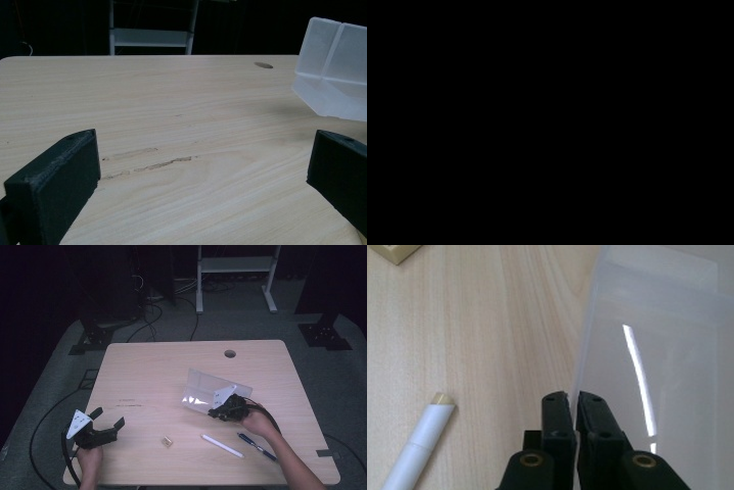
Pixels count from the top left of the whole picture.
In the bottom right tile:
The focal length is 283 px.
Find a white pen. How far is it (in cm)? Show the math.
Location: (407, 468)
Endpoints: (392, 468), (416, 481)
Size in the image = sqrt((416 - 392)**2 + (481 - 468)**2) = 27 px
Physical size ~ 1.2 cm
Depth = focal length * physical size / size in the image = 283 * 1.2 / 27 = 12.6 cm
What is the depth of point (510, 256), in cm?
19.5
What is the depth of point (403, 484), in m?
0.129
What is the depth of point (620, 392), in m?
0.171
